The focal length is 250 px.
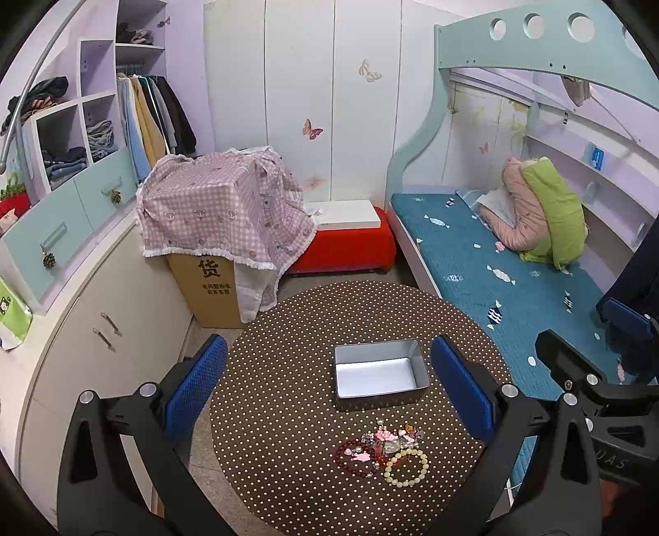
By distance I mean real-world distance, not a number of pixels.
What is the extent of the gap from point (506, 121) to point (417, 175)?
846 millimetres

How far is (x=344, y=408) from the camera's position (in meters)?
0.341

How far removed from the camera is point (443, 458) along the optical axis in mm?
270

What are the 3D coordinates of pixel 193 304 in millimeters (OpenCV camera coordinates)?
(-700, 198, 1164)

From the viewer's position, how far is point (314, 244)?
4.592 ft

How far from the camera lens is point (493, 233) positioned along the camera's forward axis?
1.253m

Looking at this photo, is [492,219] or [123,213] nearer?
[123,213]

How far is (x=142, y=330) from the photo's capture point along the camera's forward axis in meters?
0.785

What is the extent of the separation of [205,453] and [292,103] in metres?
1.798

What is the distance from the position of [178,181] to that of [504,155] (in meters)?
2.042

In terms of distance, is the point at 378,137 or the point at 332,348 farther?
the point at 378,137

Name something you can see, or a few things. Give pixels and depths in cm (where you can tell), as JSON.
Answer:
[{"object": "silver tin box", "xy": [380, 373], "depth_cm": 40.1}, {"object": "red bead bracelet", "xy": [355, 457]}, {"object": "round polka-dot table", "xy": [288, 330], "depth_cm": 48.1}, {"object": "cream bead bracelet", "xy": [407, 466]}]

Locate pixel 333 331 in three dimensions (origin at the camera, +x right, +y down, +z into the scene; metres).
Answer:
(0.007, 0.127, 0.478)

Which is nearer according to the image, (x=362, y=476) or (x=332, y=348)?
(x=362, y=476)

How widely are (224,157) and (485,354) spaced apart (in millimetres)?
1279

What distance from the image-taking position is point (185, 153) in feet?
3.701

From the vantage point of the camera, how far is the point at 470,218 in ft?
4.519

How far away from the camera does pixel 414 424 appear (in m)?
0.323
